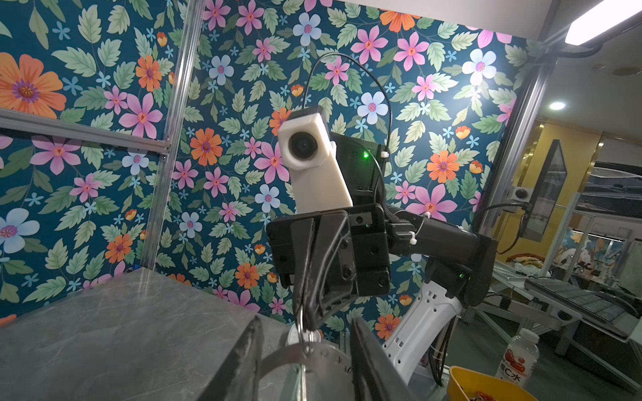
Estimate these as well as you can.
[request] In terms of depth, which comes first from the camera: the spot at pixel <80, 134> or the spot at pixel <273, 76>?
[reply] the spot at pixel <80, 134>
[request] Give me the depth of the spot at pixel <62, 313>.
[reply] approximately 0.515 meters
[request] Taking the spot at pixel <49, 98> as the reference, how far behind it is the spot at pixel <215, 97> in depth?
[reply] approximately 0.293 meters
